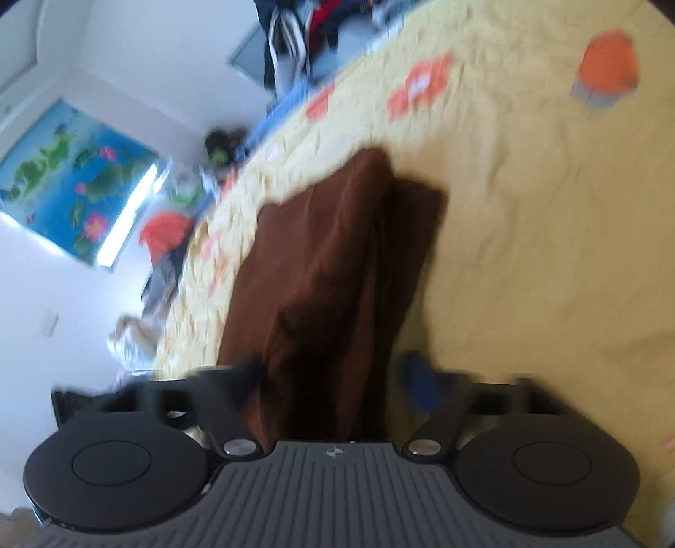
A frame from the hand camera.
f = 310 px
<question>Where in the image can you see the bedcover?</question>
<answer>(x=549, y=253)</answer>
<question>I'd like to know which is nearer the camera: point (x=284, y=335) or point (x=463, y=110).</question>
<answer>point (x=284, y=335)</answer>
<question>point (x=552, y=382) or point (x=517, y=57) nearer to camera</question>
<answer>point (x=552, y=382)</answer>
